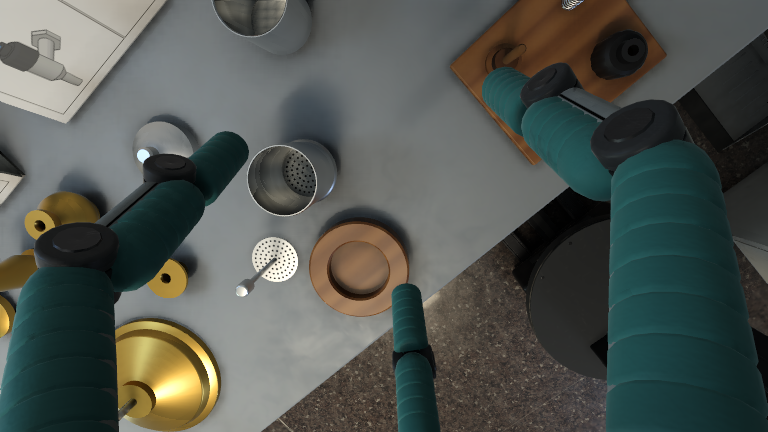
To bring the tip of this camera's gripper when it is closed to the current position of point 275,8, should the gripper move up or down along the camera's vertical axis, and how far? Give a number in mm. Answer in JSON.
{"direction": "up", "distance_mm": 177}

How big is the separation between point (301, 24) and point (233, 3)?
0.186 feet

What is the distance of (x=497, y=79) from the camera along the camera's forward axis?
0.13m

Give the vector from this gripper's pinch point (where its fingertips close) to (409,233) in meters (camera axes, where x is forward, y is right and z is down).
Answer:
(0.215, 0.028, 0.028)

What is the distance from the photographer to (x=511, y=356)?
1255mm

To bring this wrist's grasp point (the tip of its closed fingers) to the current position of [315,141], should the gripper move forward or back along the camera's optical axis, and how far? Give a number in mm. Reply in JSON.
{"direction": "forward", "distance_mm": 190}

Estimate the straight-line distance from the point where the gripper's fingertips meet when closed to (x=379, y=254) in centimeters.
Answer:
22.0

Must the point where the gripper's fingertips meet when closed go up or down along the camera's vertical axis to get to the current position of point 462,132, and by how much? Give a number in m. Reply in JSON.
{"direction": "up", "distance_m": 0.068}

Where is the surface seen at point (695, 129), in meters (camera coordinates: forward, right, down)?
(1.061, 0.870, -0.242)

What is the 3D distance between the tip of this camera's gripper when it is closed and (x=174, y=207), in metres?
0.08

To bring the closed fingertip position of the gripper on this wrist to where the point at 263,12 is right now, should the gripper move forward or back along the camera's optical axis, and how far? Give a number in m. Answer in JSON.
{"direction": "forward", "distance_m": 0.178}

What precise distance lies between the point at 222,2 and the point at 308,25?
0.07 m

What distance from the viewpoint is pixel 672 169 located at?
6.2 centimetres

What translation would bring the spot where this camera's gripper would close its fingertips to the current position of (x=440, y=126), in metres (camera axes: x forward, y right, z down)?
(0.190, 0.055, -0.074)

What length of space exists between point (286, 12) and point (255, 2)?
8.6 cm

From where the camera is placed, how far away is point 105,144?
1.263 feet

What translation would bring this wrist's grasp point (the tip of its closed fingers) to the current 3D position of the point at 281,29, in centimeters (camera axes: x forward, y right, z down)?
(12.5, -7.7, -13.3)

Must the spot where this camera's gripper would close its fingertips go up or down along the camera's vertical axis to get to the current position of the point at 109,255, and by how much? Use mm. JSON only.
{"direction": "down", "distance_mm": 19}

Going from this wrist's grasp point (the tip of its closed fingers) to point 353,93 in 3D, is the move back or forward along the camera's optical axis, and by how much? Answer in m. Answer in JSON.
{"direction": "forward", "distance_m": 0.189}

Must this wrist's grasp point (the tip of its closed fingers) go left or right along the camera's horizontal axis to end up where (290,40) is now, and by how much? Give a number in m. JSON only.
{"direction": "left", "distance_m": 0.077}
